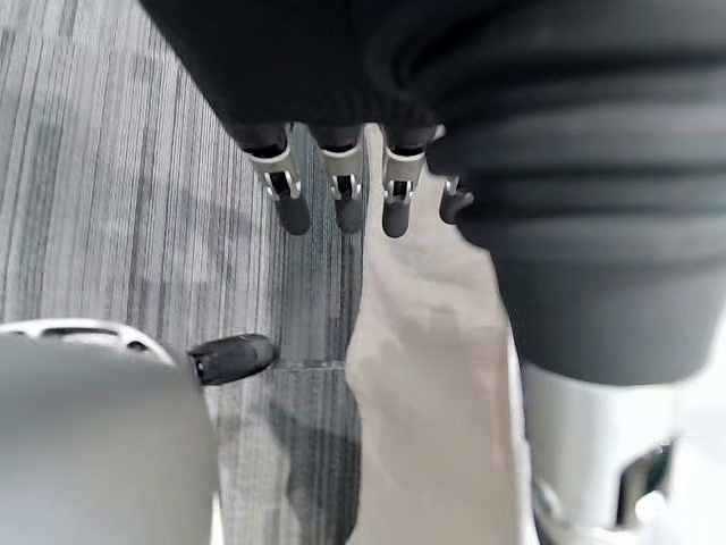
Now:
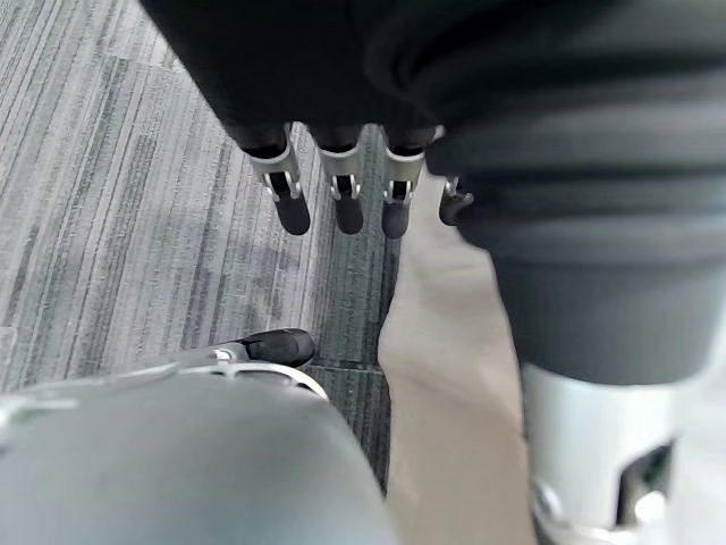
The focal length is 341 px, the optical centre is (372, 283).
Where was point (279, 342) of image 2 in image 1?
[234, 350]
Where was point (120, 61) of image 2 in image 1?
[5, 32]
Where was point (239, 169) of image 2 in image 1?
[168, 159]
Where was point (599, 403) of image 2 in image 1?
on the gripper
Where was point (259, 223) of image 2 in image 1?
[199, 221]
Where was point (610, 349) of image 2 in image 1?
on the gripper
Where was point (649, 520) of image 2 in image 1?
on the gripper
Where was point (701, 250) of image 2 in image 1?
on the gripper
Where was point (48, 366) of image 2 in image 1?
out of view
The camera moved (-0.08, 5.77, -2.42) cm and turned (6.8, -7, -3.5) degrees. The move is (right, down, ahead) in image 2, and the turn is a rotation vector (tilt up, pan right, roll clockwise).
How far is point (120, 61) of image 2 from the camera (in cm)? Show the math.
In image 1: (5, 32)
Lens distortion: too large to triangulate
Depth ≈ 56.8 cm
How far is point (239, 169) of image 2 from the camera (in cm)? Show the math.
In image 1: (168, 159)
Lens distortion: small
With the camera's turn undone = (168, 159) rotated by (-6.8, 7, 3.5) degrees = (233, 199)
Disparity in y = 199 - 169 = 30 px
Pixels from centre = 199 - 283 = -84 px
Depth = (focal length · move down - pixels from centre · move ahead) / disparity = (341 · 5.77 - (-84) · (-2.42)) / 30 = (1967.57 - 203.28) / 30 = 1764.29 / 30 = 58.8 cm
